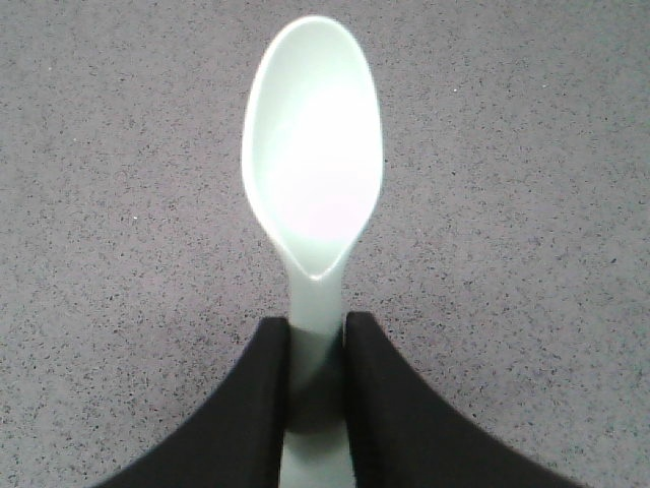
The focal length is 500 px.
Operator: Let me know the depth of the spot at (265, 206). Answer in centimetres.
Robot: The distance from the camera to the spot at (265, 206) is 11.9 centimetres.
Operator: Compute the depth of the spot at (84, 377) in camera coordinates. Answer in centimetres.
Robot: The spot at (84, 377) sits 39.0 centimetres from the camera.
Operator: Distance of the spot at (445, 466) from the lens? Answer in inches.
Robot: The distance between the lens and the spot at (445, 466) is 2.5 inches.
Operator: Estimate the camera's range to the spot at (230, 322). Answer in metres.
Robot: Relative to the camera, the spot at (230, 322) sits at a depth of 0.410 metres.
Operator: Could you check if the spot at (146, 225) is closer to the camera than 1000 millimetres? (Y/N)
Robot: Y.
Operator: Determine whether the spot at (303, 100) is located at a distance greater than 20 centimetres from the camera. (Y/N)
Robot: N.
